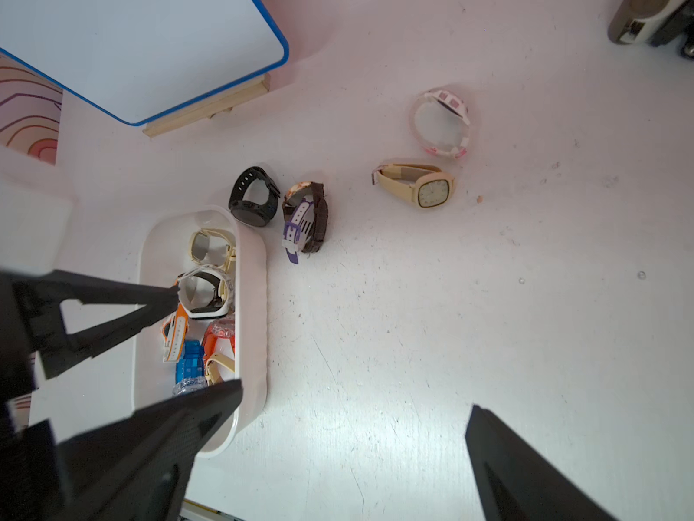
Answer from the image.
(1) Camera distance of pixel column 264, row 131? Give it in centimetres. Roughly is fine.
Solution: 39
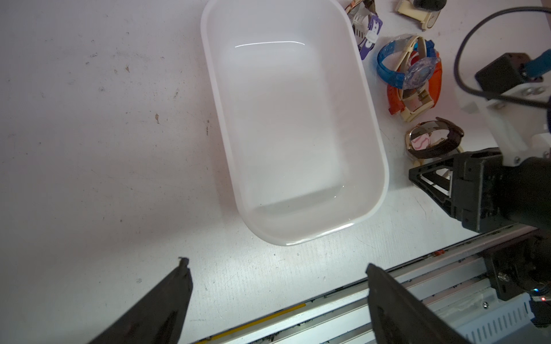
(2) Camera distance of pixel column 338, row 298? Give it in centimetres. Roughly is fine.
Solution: 25
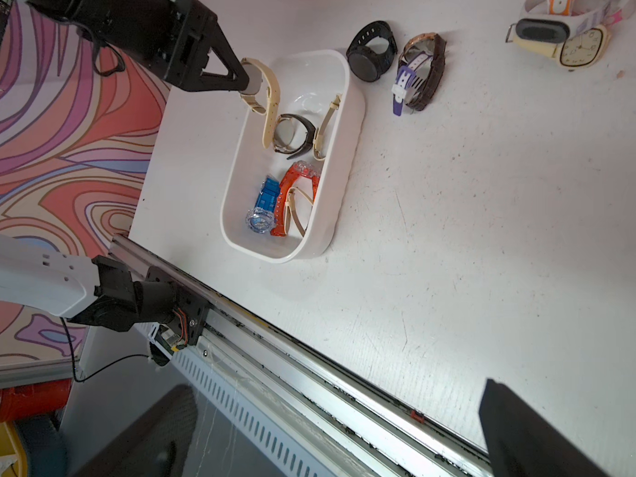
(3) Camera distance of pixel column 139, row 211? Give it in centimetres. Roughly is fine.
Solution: 70
